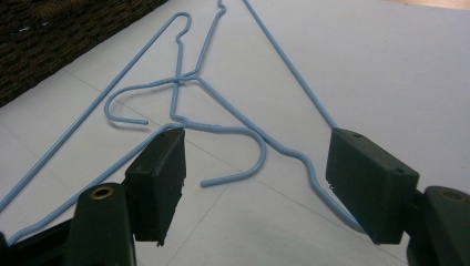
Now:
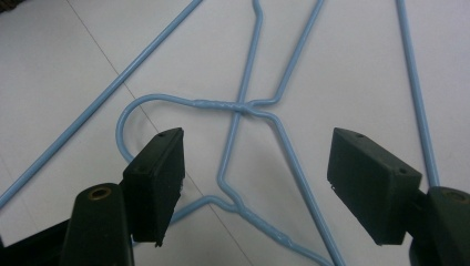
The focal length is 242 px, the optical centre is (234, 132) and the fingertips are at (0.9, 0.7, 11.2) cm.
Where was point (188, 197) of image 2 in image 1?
[153, 130]
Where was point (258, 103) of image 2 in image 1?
[188, 74]
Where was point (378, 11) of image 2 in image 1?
[246, 23]
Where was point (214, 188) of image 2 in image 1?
[168, 121]
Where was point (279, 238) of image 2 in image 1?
[214, 128]
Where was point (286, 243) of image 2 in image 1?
[218, 129]
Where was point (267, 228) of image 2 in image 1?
[206, 127]
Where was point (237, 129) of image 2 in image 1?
[178, 91]
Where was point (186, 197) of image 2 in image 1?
[151, 130]
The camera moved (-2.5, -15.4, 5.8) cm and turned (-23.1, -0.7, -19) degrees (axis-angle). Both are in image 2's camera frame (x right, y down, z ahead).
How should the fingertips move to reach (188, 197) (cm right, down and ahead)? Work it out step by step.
Same point in image 1: (153, 130)
Lens distortion: small
Corrected for the turn = (153, 130) rotated by (23.1, 0.7, 19) degrees = (170, -2)
Disparity in y = -2 - 197 = -199 px
Pixels from centre = -2 - 132 = -134 px
Depth = (focal length * move down - pixels from centre * move ahead) / disparity = (242 * (-15.4) - (-134) * 5.8) / (-199) = (-3726.8 - (-777.2)) / (-199) = -2949.6 / (-199) = 14.8 cm
Right of the camera = (x - centre x) * depth / focal length = (188 - 234) * 14.8 / 242 = -2.8 cm
Down from the camera = (y - centre y) * depth / focal length = (197 - 132) * 14.8 / 242 = 4.0 cm
From the fingertips = (right, down, depth) - fingertips = (-2.8, 4.0, 14.8) - (0.9, 0.7, 11.2) = (-3.7, 3.3, 3.6) cm
If I closed now, would that point be between the fingertips? no
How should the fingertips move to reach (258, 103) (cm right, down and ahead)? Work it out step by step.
Same point in image 1: (188, 74)
Lens distortion: small
Corrected for the turn = (188, 74) rotated by (23.1, 0.7, 19) degrees = (226, -61)
Disparity in y = -61 - 103 = -164 px
Pixels from centre = -61 - 132 = -193 px
Depth = (focal length * move down - pixels from centre * move ahead) / disparity = (242 * (-15.4) - (-193) * 5.8) / (-164) = (-3726.8 - (-1119.4)) / (-164) = -2607.4 / (-164) = 15.9 cm
Right of the camera = (x - centre x) * depth / focal length = (258 - 234) * 15.9 / 242 = 1.6 cm
Down from the camera = (y - centre y) * depth / focal length = (103 - 132) * 15.9 / 242 = -1.9 cm
From the fingertips = (right, down, depth) - fingertips = (1.6, -1.9, 15.9) - (0.9, 0.7, 11.2) = (0.7, -2.6, 4.7) cm
If I closed now, would that point be between the fingertips? no
